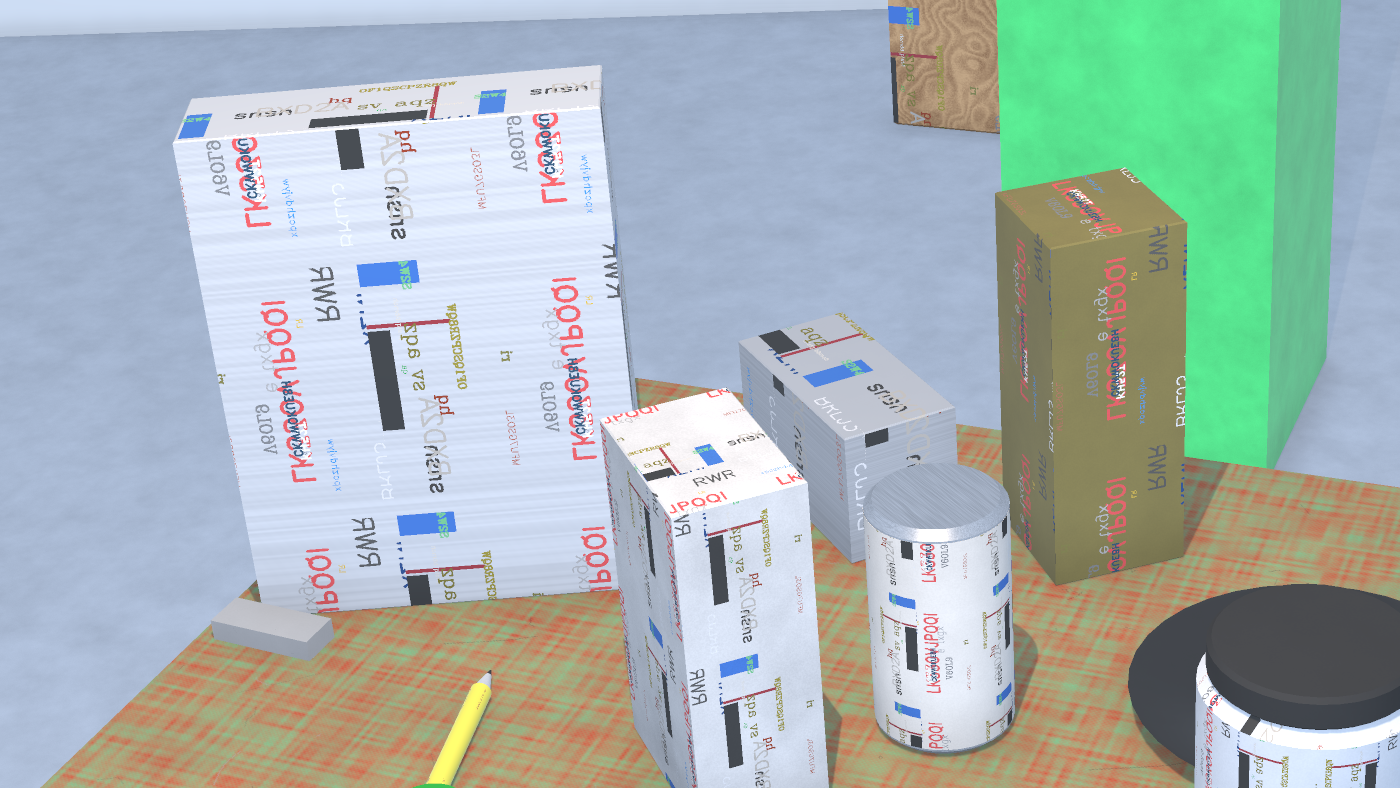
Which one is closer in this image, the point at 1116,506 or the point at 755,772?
the point at 755,772

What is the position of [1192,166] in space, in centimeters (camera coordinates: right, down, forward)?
(48.5, -22.4, 251.7)

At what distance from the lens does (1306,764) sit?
3.155 feet

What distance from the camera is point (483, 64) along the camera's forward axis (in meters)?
3.916

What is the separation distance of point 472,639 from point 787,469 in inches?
10.92

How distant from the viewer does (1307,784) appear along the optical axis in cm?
96.6

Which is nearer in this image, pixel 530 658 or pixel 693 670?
pixel 693 670

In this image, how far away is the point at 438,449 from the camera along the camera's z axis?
1.285 metres

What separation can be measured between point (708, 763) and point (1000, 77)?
1541 millimetres

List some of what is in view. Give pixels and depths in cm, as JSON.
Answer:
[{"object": "block", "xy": [272, 629], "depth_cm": 130.0}]

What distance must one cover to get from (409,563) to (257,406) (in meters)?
0.117

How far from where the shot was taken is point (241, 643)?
1.310m

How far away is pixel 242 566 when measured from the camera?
8.802ft

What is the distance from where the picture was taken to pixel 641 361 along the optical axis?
3.016 meters

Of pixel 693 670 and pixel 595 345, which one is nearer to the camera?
pixel 693 670

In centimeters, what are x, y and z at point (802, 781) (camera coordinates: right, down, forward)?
(4.6, 17.4, 114.6)

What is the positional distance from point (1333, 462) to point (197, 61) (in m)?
2.067

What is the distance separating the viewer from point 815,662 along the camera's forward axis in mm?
1120
